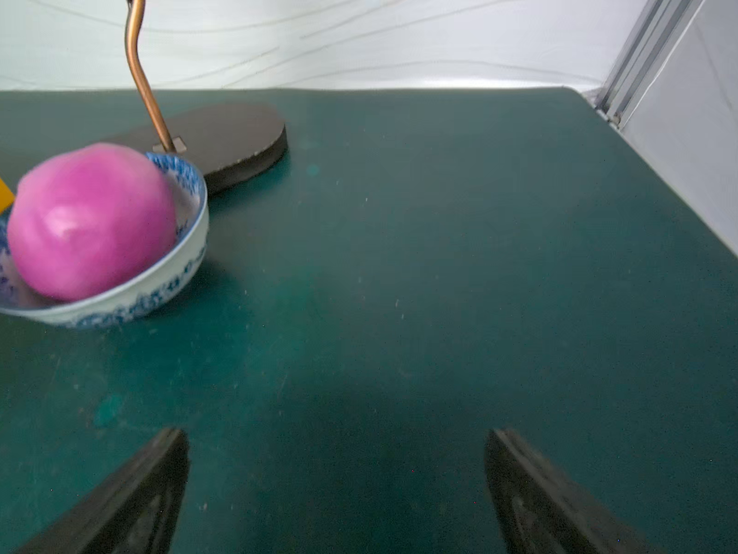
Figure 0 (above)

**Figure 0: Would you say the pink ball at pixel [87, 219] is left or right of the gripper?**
Left.

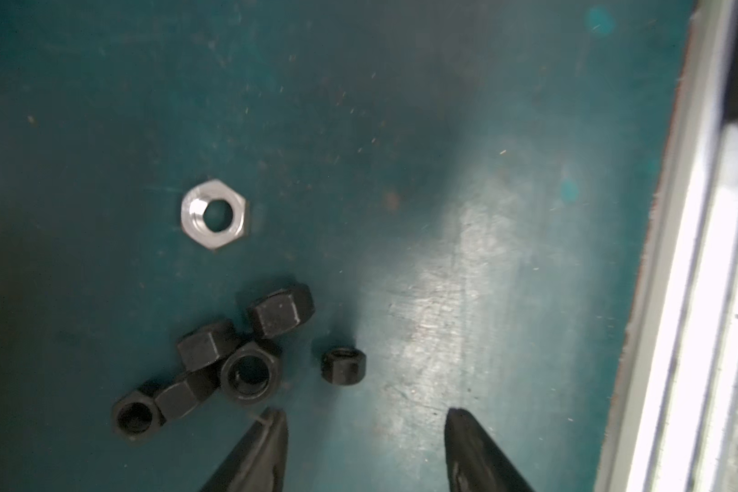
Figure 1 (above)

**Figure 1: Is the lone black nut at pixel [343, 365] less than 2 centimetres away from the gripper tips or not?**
No.

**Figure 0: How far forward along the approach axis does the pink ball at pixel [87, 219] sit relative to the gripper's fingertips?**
8.3 centimetres.

